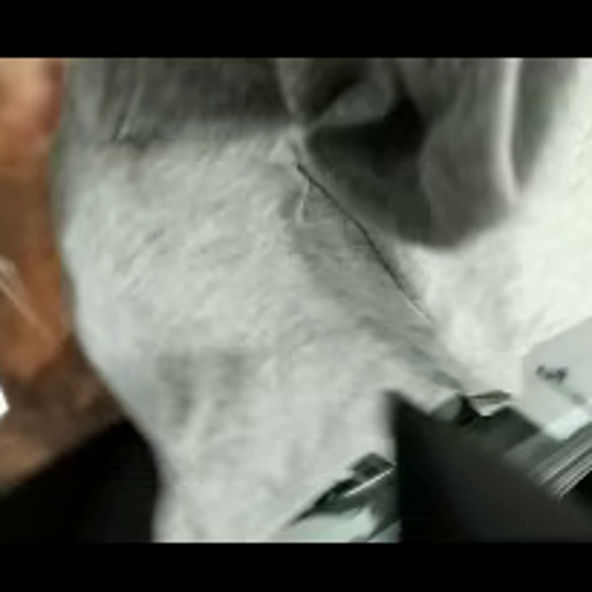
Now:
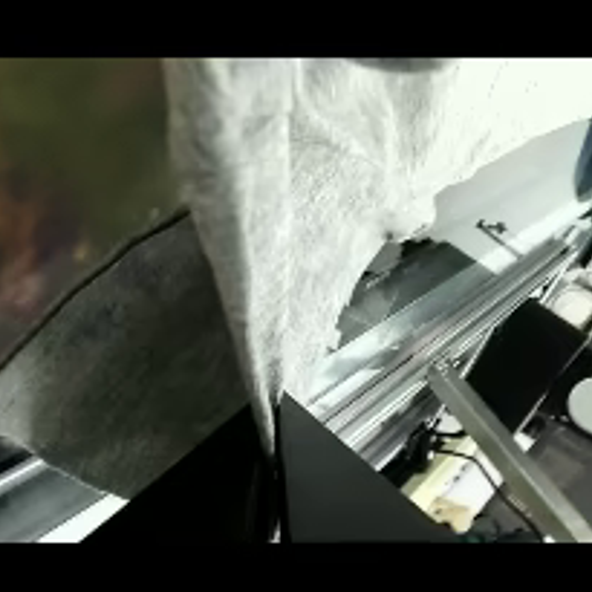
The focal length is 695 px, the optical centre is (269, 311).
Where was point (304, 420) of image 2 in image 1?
on the gripper
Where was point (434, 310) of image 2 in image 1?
hidden
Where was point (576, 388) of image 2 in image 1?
out of view
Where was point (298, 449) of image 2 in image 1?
on the gripper
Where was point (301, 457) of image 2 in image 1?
on the gripper
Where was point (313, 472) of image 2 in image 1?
on the gripper
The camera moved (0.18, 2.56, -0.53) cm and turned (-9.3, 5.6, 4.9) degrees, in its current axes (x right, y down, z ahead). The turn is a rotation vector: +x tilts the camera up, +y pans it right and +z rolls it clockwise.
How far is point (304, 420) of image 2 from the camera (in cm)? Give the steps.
In image 1: it moves with the camera, so can't triangulate
Depth by eye ≈ 14.6 cm
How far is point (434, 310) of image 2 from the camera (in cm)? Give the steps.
In image 1: hidden, so can't triangulate
Depth by eye ≈ 51.7 cm
